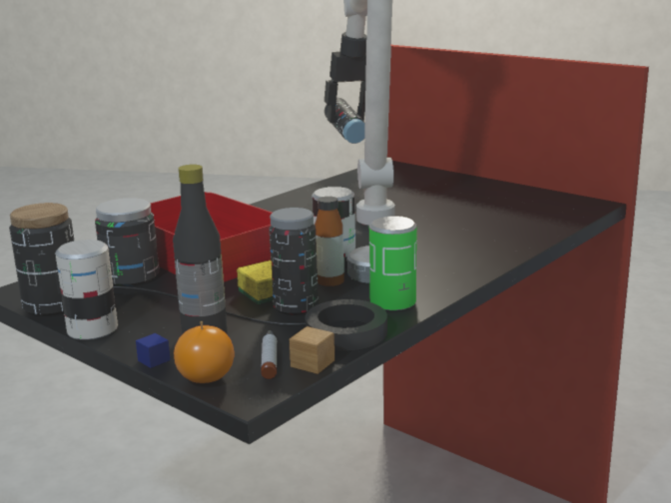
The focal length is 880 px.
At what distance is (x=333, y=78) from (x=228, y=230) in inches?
22.25

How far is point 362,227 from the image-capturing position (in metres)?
1.58

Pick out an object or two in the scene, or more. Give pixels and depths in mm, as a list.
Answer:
- jar [347,122]: 1988 mm
- marker [269,356]: 1074 mm
- can [392,262]: 1202 mm
- bottle [330,243]: 1302 mm

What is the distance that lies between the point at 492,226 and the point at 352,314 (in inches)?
18.23

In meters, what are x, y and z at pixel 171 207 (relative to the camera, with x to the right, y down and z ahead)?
(-0.288, -0.078, 1.547)

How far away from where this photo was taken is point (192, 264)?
3.655ft

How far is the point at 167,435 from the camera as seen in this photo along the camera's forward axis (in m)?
2.27

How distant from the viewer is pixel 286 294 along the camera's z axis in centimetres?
121.5

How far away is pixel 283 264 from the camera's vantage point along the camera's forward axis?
1.20 meters

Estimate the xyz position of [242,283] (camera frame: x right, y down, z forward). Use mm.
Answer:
(-138, 48, 1300)

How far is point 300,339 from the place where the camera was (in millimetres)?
1067

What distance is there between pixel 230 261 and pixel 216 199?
243 millimetres

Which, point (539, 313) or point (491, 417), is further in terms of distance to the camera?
point (491, 417)

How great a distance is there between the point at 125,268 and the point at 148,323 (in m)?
0.15

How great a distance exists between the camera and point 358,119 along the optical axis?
1995 millimetres

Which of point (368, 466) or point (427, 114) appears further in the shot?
point (368, 466)

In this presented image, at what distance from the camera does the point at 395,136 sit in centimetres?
199.4

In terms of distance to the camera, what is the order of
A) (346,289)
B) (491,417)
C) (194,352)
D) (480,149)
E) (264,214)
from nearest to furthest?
1. (194,352)
2. (346,289)
3. (264,214)
4. (480,149)
5. (491,417)
